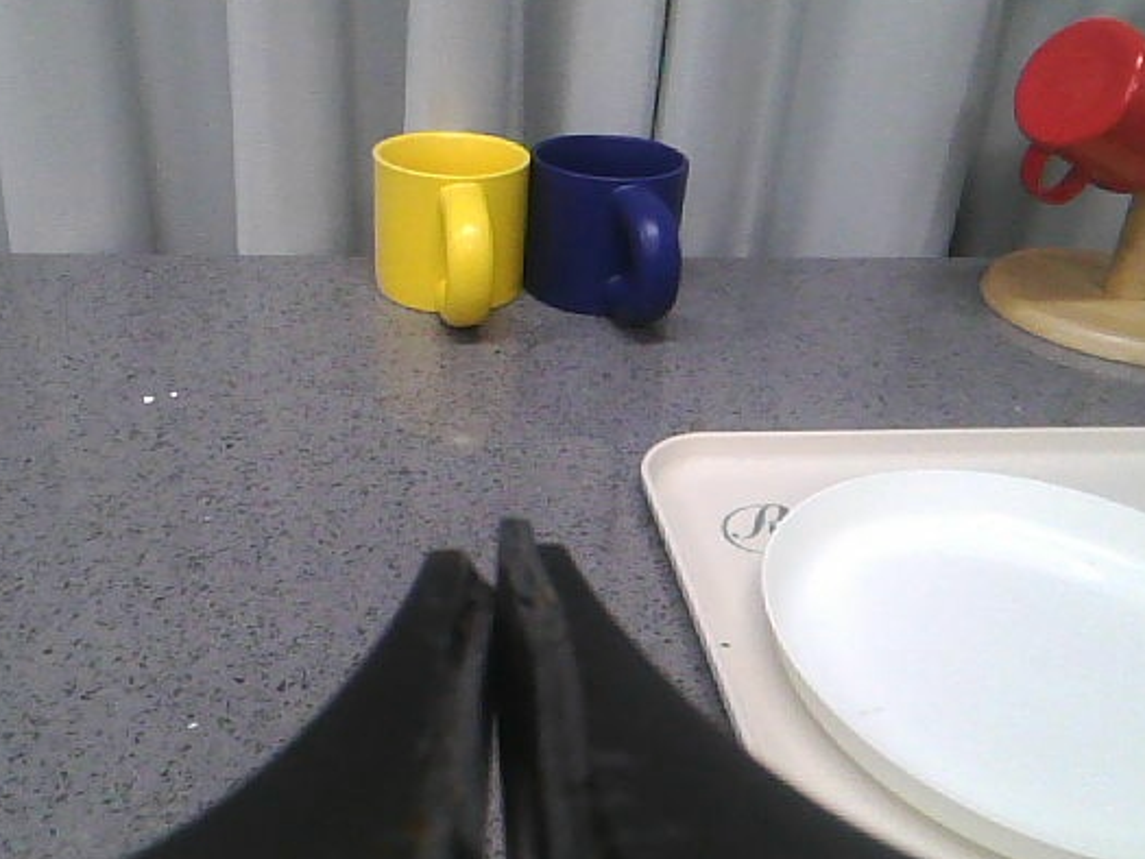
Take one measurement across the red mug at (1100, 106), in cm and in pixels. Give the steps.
True size ≈ 8.3 cm
Edge pixels: (1100, 18), (1100, 186)
Size in pixels = 186 - 18 = 168 px
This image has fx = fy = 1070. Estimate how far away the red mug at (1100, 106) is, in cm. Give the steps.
Distance = focal length · true size / size in pixels = 1070 · 8.3 / 168 = 52.9 cm
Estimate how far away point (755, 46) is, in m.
0.637
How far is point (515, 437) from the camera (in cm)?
48.3
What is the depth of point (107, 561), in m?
0.395
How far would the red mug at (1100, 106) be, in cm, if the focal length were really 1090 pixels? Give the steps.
Distance = focal length · true size / size in pixels = 1090 · 8.3 / 168 = 53.9 cm
